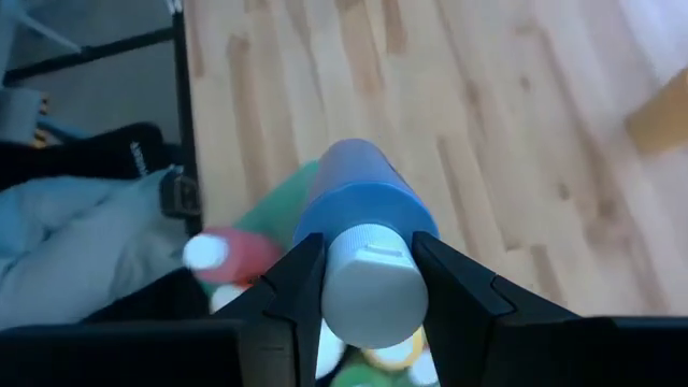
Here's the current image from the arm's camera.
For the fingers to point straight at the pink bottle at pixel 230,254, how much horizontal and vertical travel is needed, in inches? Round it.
left: 4 inches, down: 4 inches
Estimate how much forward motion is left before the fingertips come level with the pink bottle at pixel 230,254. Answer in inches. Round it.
7 inches
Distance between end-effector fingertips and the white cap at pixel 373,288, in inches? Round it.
1 inch
